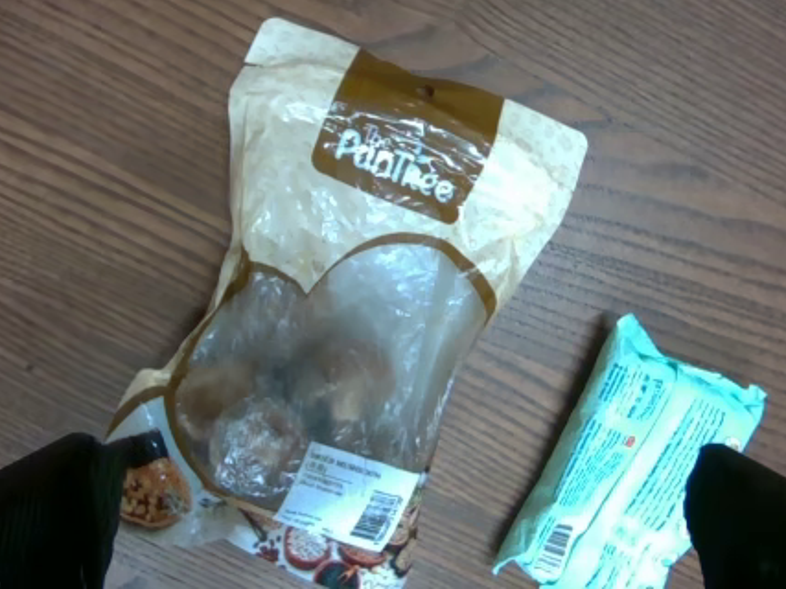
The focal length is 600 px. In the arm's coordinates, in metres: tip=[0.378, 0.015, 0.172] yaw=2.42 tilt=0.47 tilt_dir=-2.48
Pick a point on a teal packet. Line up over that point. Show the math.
Teal packet: at (635, 462)
Going straight down, the gripper lands at: (361, 344)
Gap right in the picture ≈ 0.119 m
Gap up in the picture ≈ -0.054 m
Picture right, in the arm's axes = (cos(yaw), sin(yaw)) = (cos(2.42), sin(2.42)) = (-0.751, 0.661)
Picture up, in the arm's axes = (-sin(yaw), cos(yaw)) = (-0.661, -0.751)
Move = gap right × picture right + gap up × picture up = 0.119 × (-0.751, 0.661) + (-0.054) × (-0.661, -0.751) = (-0.054, 0.119) m
Target = tip + move = (0.378, 0.015) + (-0.054, 0.119) = (0.324, 0.134) m
Length of the move = √((-0.054)² + 0.119²) = 0.131 m
Lined up already (within 0.02 m)? 0.131 ≥ 0.02, so no
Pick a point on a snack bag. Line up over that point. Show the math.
Snack bag: at (361, 277)
Going straight down, the gripper lands at: (361, 344)
Gap right in the picture ≈ 0.000 m
Gap up in the picture ≈ 0.027 m
Picture right, in the arm's axes = (cos(yaw), sin(yaw)) = (cos(2.42), sin(2.42)) = (-0.751, 0.661)
Picture up, in the arm's axes = (-sin(yaw), cos(yaw)) = (-0.661, -0.751)
Move = gap right × picture right + gap up × picture up = 0.000 × (-0.751, 0.661) + 0.027 × (-0.661, -0.751) = (-0.018, -0.020) m
Target = tip + move = (0.378, 0.015) + (-0.018, -0.020) = (0.360, -0.005) m
Length of the move = √((-0.018)² + (-0.020)²) = 0.027 m
Lined up already (within 0.02 m)? 0.027 ≥ 0.02, so no
